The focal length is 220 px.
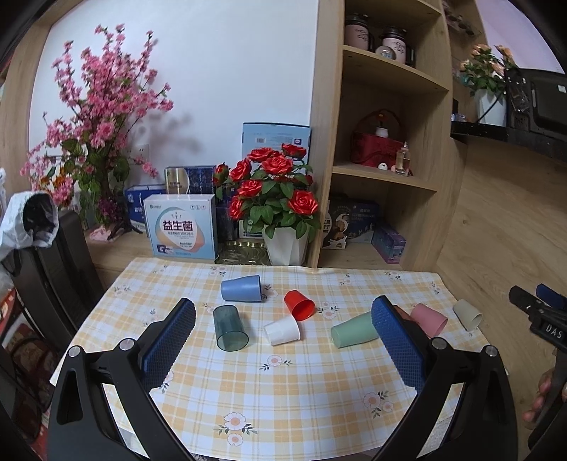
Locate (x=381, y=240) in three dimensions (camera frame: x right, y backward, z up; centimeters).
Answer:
(45.8, -93.2, -2.3)

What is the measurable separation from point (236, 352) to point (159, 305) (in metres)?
0.266

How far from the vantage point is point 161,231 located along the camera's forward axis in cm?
74.8

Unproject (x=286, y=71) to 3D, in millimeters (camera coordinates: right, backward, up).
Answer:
(21, -765, 725)

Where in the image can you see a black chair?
(53, 270)

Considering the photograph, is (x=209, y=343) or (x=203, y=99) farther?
(x=203, y=99)

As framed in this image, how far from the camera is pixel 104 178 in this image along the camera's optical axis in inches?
31.05

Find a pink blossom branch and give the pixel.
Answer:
[96,135]

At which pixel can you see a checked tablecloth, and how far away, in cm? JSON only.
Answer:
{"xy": [284, 390], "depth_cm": 35.4}

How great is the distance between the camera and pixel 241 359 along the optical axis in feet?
1.361

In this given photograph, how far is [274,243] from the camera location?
714 millimetres

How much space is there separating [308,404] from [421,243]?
0.693 meters

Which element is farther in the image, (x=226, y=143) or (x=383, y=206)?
(x=383, y=206)

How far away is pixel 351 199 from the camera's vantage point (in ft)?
2.932

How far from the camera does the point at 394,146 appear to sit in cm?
74.1

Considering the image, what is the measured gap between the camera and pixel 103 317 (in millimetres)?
426

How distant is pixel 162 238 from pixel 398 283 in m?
0.907

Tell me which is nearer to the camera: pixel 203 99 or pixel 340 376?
pixel 340 376

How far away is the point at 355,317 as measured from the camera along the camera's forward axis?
47.4 cm

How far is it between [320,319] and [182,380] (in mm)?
375
